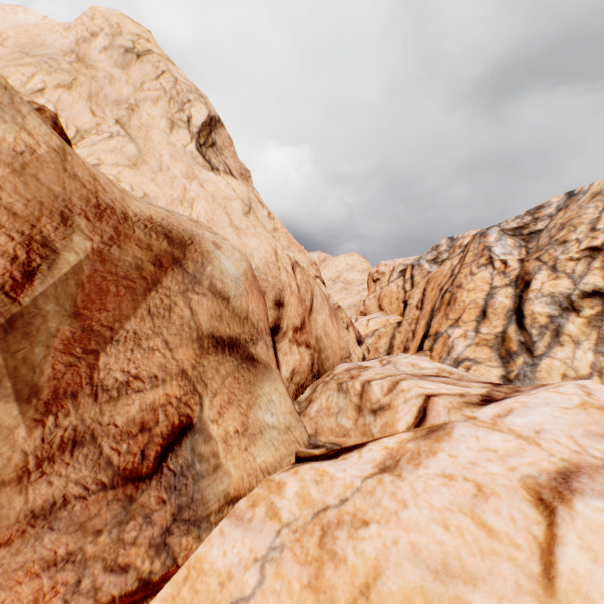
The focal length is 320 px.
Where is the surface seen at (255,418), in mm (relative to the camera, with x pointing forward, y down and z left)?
(5873, 2131, 839)

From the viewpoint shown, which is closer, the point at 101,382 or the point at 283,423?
the point at 101,382

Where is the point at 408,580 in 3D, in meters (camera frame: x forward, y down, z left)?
(2.93, 2.58, -0.99)

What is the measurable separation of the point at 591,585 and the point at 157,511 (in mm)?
4300

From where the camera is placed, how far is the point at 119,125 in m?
10.2

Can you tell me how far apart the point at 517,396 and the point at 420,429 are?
1731 mm

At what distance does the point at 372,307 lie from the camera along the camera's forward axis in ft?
127

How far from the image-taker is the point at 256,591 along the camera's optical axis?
351cm

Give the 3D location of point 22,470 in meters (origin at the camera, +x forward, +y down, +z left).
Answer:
(3.03, 1.57, 2.60)

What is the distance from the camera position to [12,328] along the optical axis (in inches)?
122

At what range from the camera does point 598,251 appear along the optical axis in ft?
42.5

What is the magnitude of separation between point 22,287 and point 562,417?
6.42 meters

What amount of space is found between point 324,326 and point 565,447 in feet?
25.3

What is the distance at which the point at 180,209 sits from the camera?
28.9ft

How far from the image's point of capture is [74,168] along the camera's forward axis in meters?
4.25

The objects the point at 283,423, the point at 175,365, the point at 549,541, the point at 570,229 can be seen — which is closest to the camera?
the point at 549,541

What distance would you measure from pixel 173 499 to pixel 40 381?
6.99ft

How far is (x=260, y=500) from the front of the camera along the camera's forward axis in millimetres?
4642

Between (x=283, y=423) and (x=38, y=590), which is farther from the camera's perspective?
(x=283, y=423)

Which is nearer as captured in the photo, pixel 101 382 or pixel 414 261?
pixel 101 382

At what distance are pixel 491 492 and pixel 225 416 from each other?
3778mm

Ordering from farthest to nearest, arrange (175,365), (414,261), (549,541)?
(414,261), (175,365), (549,541)

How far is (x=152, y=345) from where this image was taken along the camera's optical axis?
4757 millimetres
